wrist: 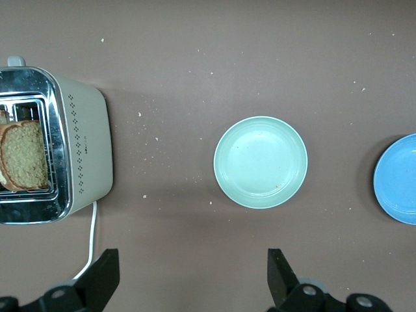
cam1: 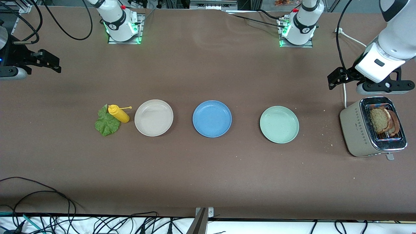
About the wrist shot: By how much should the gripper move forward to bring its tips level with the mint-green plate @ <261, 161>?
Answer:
38.8 cm
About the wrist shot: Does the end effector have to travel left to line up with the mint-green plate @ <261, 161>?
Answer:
no
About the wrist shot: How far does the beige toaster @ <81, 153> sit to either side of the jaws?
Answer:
21.1 cm to the left
